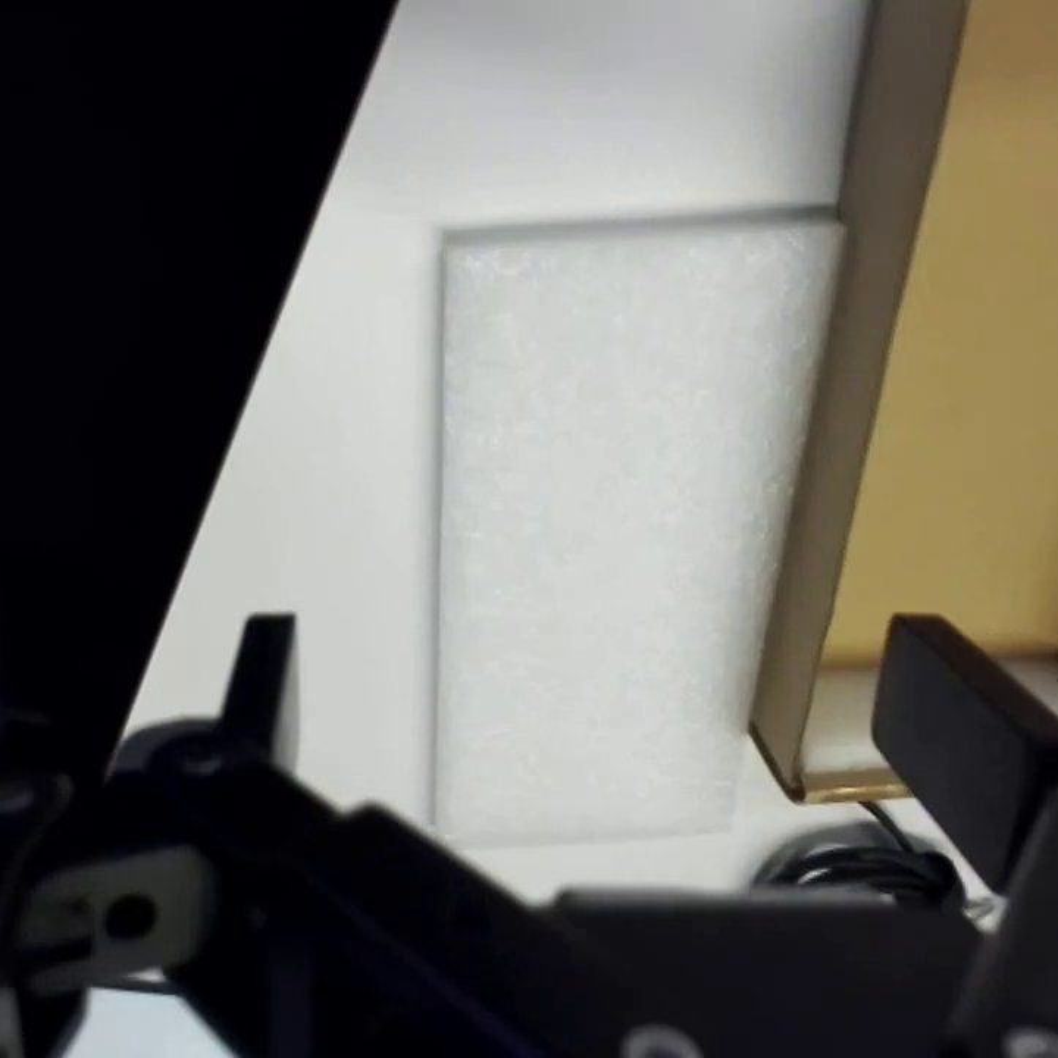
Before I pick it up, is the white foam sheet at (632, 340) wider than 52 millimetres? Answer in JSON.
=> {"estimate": true}
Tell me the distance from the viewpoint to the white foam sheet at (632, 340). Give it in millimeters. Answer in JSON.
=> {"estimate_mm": 327}
